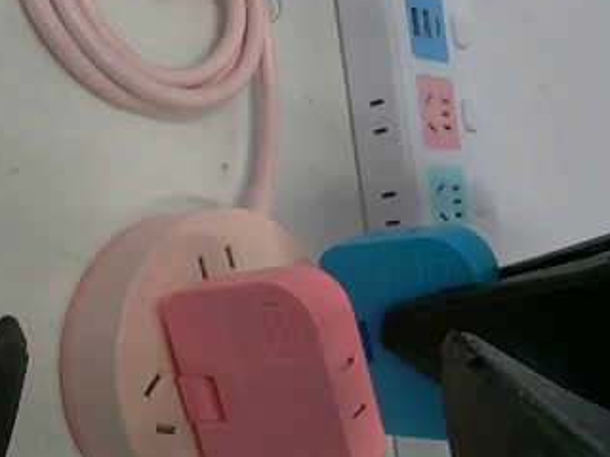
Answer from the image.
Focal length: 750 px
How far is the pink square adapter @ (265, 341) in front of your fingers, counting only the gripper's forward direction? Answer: About 0.022 meters.
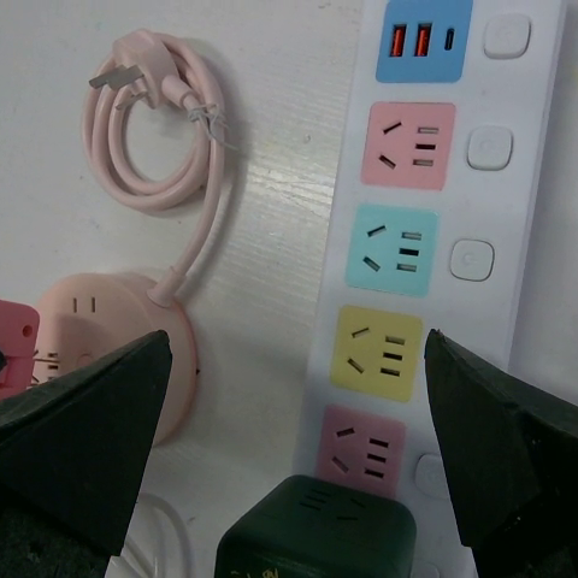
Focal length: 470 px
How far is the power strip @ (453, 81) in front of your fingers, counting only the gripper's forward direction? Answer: About 0.095 meters.
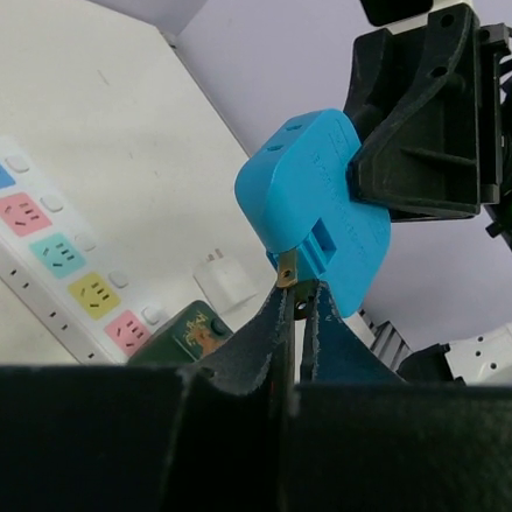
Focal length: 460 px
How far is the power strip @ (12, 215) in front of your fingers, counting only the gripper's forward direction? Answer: About 0.147 meters.
